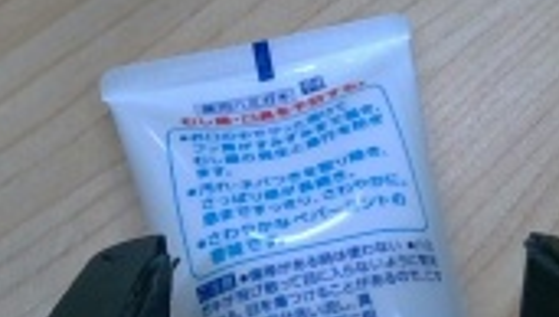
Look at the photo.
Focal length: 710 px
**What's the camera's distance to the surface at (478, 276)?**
Approximately 13.6 cm.

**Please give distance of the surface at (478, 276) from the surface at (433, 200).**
It's about 2.2 cm.

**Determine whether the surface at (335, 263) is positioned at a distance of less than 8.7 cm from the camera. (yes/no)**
No.

